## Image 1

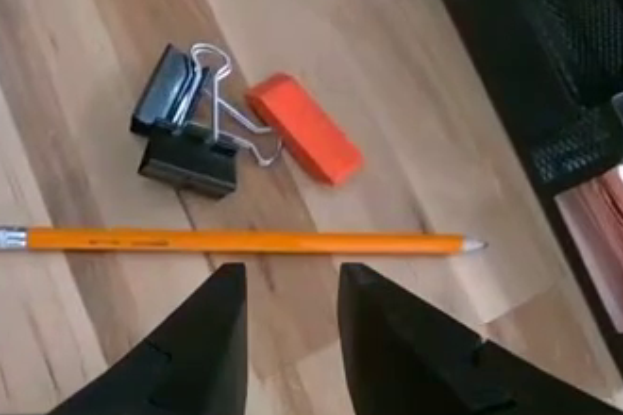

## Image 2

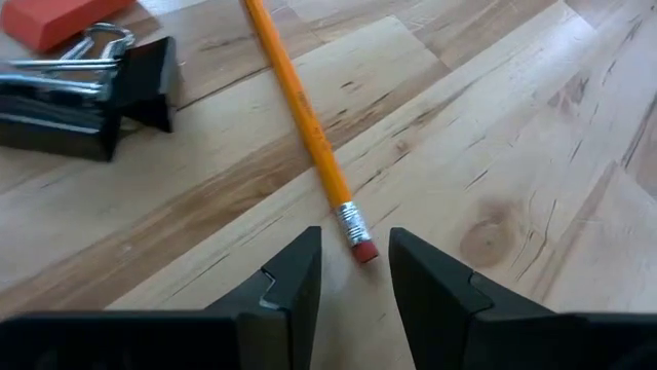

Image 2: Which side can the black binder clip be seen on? left
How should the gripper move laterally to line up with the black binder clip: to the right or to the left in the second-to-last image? left
